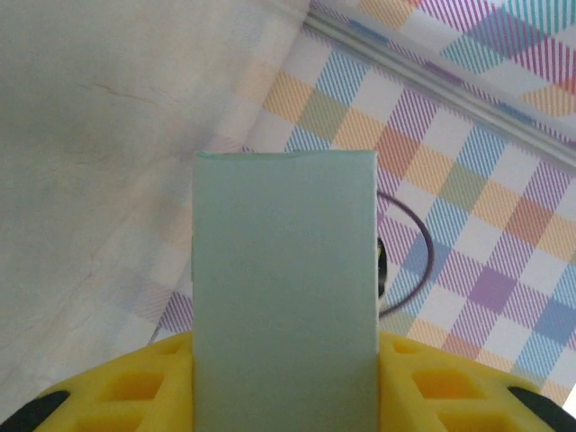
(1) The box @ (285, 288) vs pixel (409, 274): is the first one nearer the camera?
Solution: yes
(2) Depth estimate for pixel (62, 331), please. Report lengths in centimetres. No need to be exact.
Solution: 21 cm
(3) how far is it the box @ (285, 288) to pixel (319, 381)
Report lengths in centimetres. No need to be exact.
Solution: 2 cm
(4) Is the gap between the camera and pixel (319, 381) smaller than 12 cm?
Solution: yes
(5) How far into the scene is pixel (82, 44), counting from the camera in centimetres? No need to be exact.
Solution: 11 cm
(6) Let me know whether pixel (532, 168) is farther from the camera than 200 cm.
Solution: no
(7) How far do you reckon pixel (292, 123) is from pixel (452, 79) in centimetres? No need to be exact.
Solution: 35 cm
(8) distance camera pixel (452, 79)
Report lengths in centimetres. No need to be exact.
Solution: 73 cm
